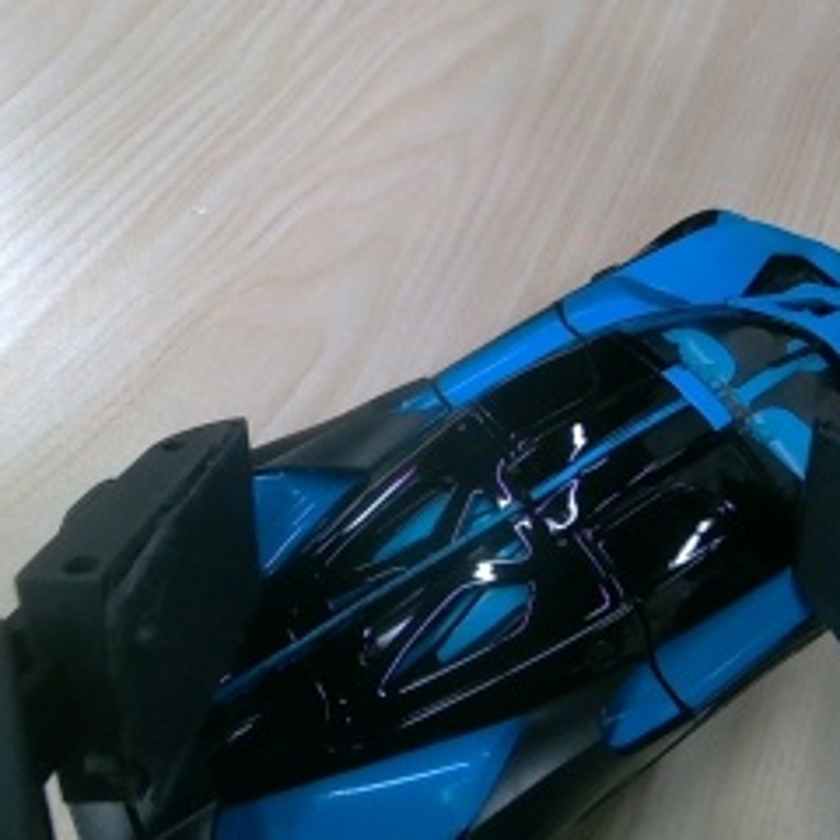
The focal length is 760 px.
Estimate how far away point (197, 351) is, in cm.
15.6
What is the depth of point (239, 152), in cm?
18.9
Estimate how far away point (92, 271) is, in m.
0.169
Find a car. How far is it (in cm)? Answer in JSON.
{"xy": [523, 526], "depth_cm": 8.6}
